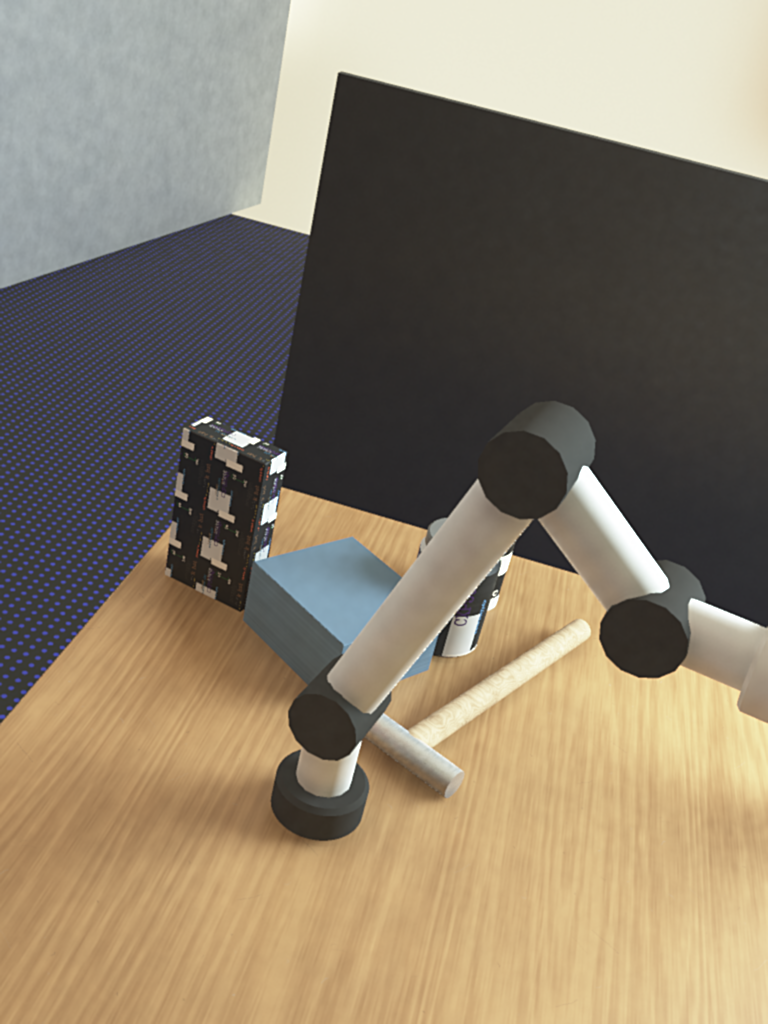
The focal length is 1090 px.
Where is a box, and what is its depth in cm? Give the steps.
Pixel: (223, 509)
Edge pixels: (207, 595), (237, 430)
Apparent size = √((237 - 207)² + (595 - 430)²) = 168 px
Real size ≈ 17.6 cm
Depth = focal length · real size / apparent size = 1090 · 17.6 / 168 = 114.2 cm
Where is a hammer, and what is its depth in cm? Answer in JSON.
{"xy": [465, 710], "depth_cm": 99.9}
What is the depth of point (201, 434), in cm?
104.1
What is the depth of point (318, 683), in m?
0.814
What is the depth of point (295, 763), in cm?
87.7
